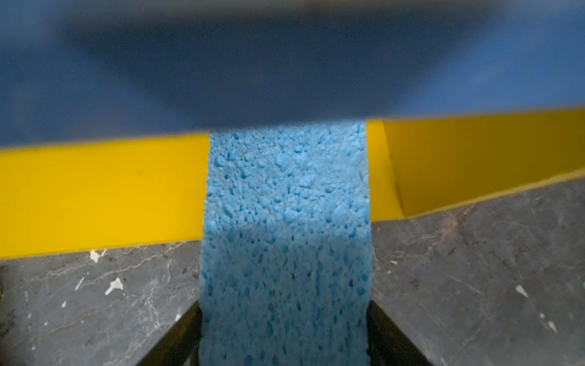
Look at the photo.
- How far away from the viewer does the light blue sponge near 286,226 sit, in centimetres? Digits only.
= 7.8
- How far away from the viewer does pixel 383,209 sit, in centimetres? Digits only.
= 14.7
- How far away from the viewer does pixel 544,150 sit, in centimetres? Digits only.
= 6.9
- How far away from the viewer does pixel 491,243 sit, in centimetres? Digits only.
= 15.6
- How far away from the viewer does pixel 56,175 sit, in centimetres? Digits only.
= 14.1
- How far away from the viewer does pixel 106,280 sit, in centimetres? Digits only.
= 13.7
